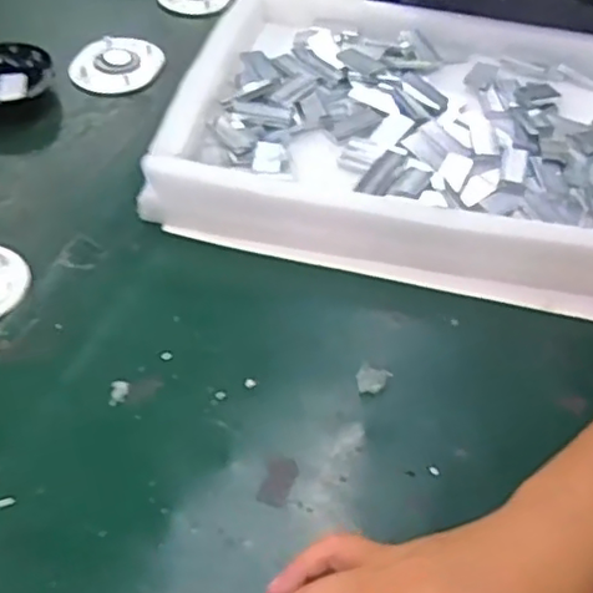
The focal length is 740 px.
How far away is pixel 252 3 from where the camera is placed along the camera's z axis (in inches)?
25.72

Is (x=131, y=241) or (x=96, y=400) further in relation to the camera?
(x=131, y=241)

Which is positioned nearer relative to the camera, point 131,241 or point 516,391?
point 516,391

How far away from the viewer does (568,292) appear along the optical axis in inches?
18.64

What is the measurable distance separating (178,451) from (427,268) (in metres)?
0.20

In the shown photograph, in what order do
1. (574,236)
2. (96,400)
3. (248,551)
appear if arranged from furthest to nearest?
(574,236), (96,400), (248,551)

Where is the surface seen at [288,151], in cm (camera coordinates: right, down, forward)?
(-0.6, -10.6, 54.0)

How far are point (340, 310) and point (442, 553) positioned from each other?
0.625 ft

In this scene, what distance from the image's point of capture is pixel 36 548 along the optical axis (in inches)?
14.18

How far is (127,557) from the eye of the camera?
35.8cm

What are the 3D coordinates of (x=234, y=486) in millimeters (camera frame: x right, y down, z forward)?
(-31, 97, 386)

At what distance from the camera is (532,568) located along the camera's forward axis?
0.976ft

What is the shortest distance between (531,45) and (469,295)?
286 millimetres

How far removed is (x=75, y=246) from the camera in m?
0.49

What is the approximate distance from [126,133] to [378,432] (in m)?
0.34

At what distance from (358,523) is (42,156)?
14.81 inches

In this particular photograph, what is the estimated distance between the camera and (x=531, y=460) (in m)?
0.39

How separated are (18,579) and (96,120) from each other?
1.237ft

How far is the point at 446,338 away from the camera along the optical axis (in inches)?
17.97

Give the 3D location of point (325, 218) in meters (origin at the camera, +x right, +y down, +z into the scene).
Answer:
(0.019, -0.051, 0.484)

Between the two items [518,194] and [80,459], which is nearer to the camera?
[80,459]

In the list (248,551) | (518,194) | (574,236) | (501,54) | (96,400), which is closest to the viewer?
(248,551)

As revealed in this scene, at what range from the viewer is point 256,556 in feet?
1.18
